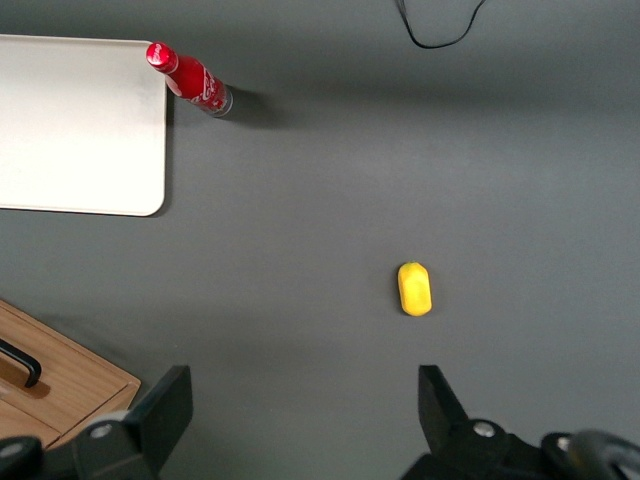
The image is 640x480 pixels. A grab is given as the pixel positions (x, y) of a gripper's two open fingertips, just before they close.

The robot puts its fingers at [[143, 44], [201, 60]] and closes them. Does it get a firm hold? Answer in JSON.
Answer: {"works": true}

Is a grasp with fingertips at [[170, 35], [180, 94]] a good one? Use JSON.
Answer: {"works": true}

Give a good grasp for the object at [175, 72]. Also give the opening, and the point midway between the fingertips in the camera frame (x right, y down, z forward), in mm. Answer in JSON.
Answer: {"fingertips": [[141, 61], [198, 57]], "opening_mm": 68, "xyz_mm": [-179, -209, 442]}

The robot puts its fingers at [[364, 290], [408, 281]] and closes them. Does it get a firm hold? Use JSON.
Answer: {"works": false, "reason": "finger_hits_object"}

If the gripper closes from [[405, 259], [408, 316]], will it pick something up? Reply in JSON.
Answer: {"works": true}

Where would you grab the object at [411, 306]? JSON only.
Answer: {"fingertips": [[392, 289], [432, 286]]}

